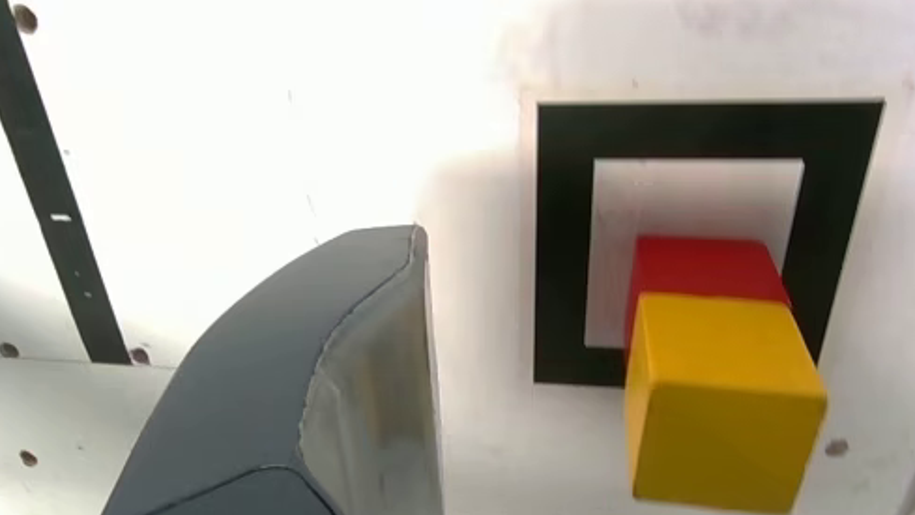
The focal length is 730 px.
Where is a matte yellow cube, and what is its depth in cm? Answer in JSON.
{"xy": [725, 401], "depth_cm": 17.2}
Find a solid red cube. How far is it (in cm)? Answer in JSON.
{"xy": [695, 266], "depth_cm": 21.9}
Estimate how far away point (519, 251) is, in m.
0.250
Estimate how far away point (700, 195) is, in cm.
22.8
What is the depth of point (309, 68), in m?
0.230
